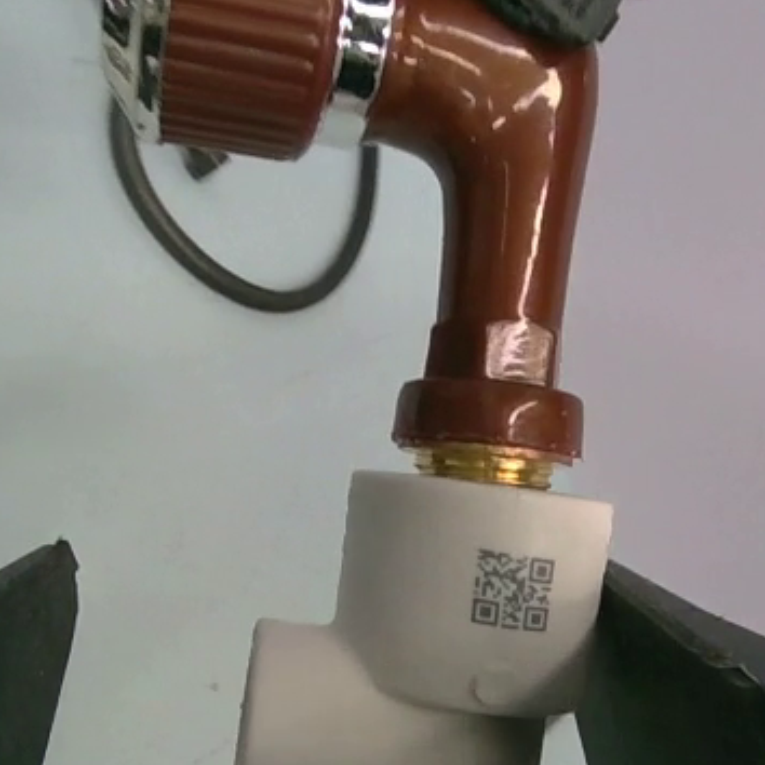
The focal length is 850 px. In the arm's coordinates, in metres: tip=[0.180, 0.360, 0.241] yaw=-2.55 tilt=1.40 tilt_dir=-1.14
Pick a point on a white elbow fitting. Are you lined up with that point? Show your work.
White elbow fitting: pixel (387, 759)
Spot straight below the gripper: (311, 559)
Gap right in the picture ≈ -0.013 m (as if seen from straight overhead; perspective puts the point's pixel right of the landing spot)
Gap up in the picture ≈ -0.037 m
Picture right, in the arm's axes = (cos(yaw), sin(yaw)) = (cos(-2.55), sin(-2.55)) = (-0.830, -0.558)
Picture up, in the arm's axes = (-sin(yaw), cos(yaw)) = (0.558, -0.830)
Move = gap right · picture right + gap up · picture up = -0.013 · (-0.830, -0.558) + (-0.037) · (0.558, -0.830) = (-0.010, 0.038) m
Goal = tip + move = (0.180, 0.360) + (-0.010, 0.038) = (0.170, 0.398) m
Distance to move = √((-0.010)² + 0.038²) = 0.039 m
Lined up (within 0.02 m)? 0.039 ≥ 0.02, so no
